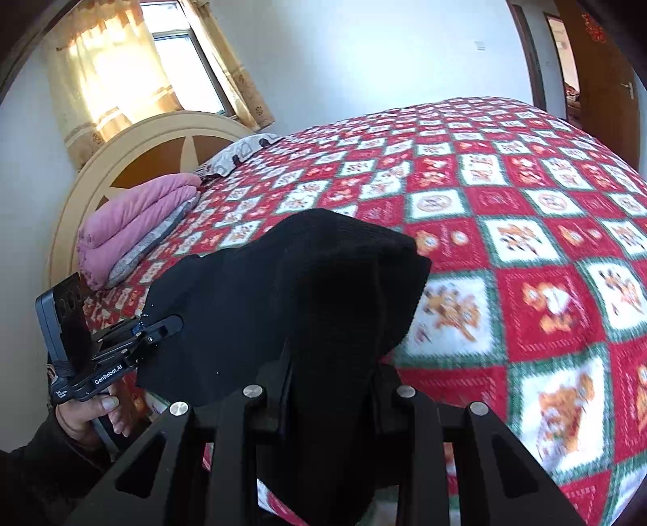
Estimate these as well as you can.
As seen in the photo, which lies farther from the camera: the folded pink blanket @ (134, 230) or the headboard @ (134, 161)?
The headboard.
I'd like to know how much farther the spot at pixel (320, 149) is than the spot at pixel (432, 374) from where the camera is.
0.630 m.
What's the z-distance of the spot at pixel (330, 64) from the camera?
1.629 m.
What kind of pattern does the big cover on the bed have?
Patchwork squares with cartoon animals
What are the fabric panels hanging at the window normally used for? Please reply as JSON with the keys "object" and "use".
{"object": "curtains", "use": "blocking light and giving privacy"}
Compare the depth of the spot at pixel (172, 213) and the spot at pixel (338, 467); which is closer to the camera?
The spot at pixel (338, 467).
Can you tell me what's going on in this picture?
A hand-held gripper is holding a piece of black cloth over a bed in a bedroom with a window and an open door.
